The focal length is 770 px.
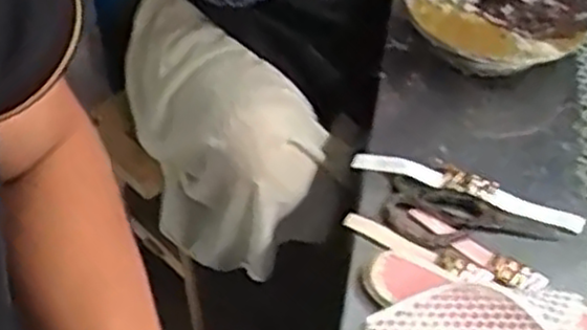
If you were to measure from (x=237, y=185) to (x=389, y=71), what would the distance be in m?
0.240

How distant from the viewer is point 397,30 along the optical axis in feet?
3.248

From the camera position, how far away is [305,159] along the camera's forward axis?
37.05 inches

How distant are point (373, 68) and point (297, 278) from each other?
1.716ft

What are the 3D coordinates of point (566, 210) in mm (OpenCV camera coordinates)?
(299, 49, 824)

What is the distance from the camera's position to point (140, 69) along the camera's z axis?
114.8cm

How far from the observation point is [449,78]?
37.91 inches

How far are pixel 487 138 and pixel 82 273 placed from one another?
0.661 metres

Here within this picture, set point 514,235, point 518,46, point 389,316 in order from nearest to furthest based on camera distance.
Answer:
point 389,316
point 514,235
point 518,46

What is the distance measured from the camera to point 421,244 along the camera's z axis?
790 mm

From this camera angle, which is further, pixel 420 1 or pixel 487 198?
pixel 420 1

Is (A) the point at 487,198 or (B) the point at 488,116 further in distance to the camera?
(B) the point at 488,116

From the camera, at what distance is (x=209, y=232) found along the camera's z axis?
3.491 ft

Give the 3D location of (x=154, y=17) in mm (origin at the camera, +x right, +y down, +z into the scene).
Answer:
(-198, -212, 1135)

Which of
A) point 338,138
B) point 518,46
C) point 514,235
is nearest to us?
point 514,235

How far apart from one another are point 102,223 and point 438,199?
0.503 meters

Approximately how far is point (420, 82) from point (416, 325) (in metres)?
0.363

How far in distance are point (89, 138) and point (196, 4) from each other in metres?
0.687

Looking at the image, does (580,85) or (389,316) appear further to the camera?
(580,85)

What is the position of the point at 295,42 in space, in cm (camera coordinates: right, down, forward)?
(0.3, -16.5, 104.6)

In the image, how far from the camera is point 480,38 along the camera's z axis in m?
0.898

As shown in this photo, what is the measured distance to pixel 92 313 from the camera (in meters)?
0.364

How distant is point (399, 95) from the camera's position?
3.160ft
